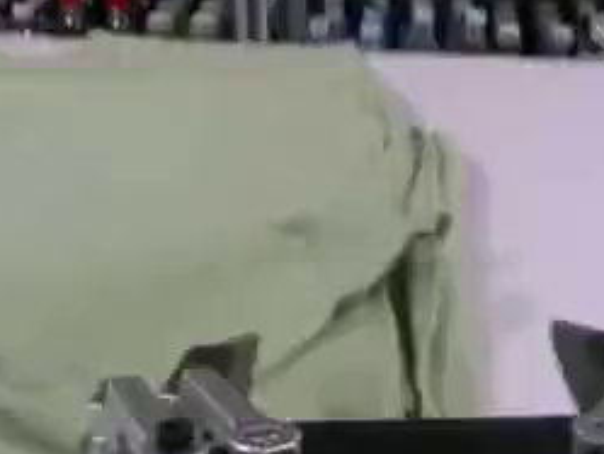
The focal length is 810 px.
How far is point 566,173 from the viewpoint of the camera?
40.0 centimetres

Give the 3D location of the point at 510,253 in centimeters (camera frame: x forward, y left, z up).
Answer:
(34.2, -9.1, -1.1)

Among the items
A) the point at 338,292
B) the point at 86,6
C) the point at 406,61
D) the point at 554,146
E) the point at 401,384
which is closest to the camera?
the point at 401,384

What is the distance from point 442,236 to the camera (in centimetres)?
35.1

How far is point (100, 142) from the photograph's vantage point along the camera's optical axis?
0.437 metres

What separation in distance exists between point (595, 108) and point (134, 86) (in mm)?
281

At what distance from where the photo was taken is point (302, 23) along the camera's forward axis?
4.076 ft

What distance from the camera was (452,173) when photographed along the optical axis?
39.3 cm

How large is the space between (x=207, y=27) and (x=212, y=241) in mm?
983

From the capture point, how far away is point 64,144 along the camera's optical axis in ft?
1.426

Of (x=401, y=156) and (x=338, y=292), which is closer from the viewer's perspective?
(x=338, y=292)

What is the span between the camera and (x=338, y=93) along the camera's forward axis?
0.483 m

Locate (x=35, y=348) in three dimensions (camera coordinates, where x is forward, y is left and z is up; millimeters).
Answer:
(299, 93, -42)

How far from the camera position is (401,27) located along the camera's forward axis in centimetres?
128.3

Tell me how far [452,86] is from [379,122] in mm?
78

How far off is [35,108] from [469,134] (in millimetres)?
247

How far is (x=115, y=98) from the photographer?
0.486 m

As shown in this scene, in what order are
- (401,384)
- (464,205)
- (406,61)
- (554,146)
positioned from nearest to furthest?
(401,384), (464,205), (554,146), (406,61)

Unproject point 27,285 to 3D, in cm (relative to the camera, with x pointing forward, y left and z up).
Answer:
(33.2, 10.7, -2.2)

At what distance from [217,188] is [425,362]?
15.2 cm

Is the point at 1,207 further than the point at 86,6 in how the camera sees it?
No

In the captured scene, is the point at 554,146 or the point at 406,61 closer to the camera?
the point at 554,146

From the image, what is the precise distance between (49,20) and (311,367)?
1.177 metres
